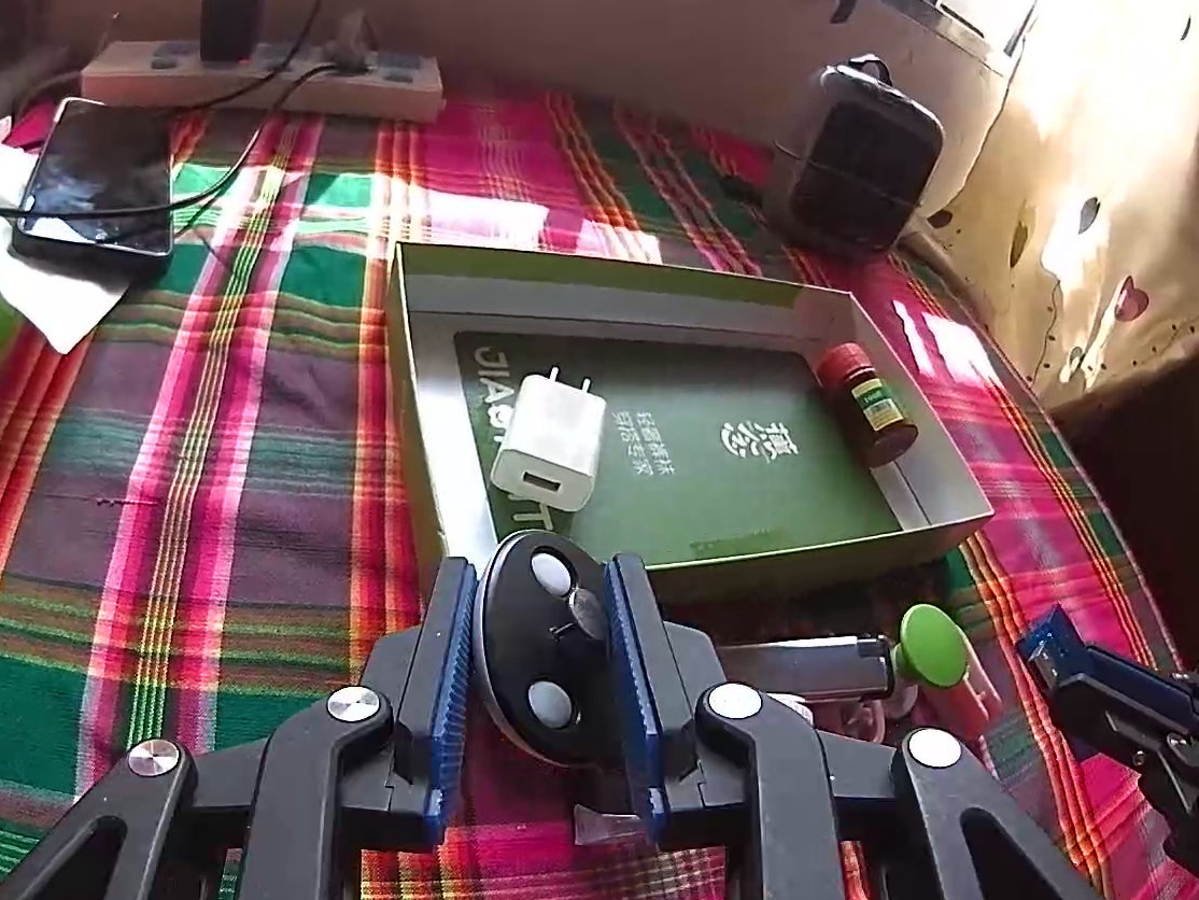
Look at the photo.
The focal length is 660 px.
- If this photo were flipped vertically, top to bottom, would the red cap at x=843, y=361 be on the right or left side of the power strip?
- Right.
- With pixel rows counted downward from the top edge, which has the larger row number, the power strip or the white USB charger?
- The white USB charger.
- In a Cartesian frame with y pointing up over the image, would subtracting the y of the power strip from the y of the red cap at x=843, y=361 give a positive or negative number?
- Negative.
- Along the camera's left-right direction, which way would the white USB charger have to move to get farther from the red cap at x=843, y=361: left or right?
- Left.
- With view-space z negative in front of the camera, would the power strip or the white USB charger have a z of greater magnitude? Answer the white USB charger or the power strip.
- The power strip.
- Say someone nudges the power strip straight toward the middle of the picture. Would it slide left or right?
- Right.
